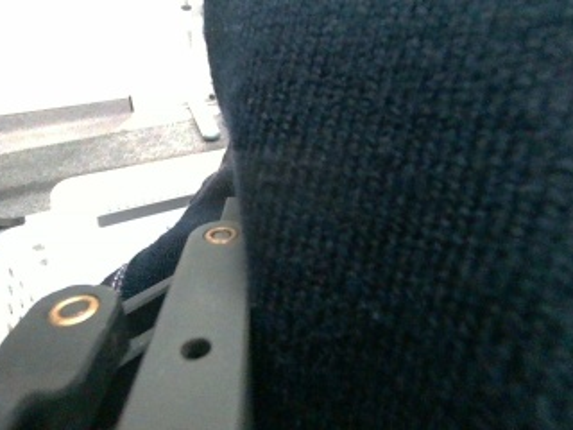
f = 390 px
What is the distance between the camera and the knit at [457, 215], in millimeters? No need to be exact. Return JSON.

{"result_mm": 52}

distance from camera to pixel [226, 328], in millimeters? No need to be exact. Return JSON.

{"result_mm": 62}

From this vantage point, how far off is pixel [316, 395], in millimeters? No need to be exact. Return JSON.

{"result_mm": 65}

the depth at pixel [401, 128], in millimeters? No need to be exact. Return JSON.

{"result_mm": 55}

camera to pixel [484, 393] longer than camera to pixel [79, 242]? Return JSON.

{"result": false}

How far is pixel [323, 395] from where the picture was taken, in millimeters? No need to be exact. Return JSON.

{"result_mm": 64}

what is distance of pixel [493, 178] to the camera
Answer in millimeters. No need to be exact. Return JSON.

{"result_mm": 50}

